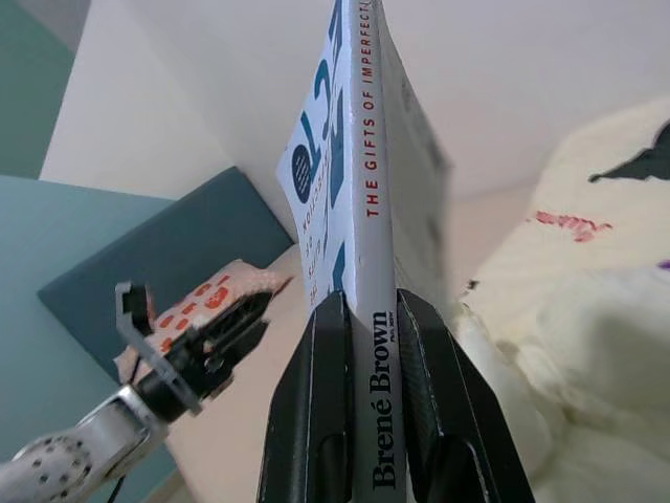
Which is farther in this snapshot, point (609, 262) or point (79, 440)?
point (609, 262)

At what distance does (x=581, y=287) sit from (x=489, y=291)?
29.6cm

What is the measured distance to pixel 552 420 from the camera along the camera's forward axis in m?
0.370

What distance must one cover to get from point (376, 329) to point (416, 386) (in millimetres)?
17

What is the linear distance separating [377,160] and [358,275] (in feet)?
0.122

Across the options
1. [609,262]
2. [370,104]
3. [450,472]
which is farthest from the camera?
[609,262]

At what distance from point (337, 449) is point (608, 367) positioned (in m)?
0.366

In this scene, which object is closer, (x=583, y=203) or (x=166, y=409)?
(x=166, y=409)

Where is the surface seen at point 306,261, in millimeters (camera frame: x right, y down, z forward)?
(-14, 7, 219)

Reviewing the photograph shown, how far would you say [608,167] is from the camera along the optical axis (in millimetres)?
743

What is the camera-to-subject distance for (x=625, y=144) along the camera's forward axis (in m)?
0.753

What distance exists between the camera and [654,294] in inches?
13.15

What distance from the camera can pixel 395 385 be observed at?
0.274 ft

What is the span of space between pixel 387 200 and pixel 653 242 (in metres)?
0.586

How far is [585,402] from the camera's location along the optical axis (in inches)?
14.22

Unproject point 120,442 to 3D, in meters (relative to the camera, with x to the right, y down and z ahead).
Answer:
(-0.184, 0.168, 0.362)

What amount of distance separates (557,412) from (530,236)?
1.461 ft

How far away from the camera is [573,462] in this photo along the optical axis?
34.4cm

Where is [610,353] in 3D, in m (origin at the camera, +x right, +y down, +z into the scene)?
(0.227, 0.087, 0.343)

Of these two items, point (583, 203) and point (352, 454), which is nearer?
point (352, 454)

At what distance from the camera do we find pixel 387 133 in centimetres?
13.7

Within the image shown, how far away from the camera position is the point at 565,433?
0.372m

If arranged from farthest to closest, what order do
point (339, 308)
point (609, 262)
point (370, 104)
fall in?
point (609, 262), point (370, 104), point (339, 308)
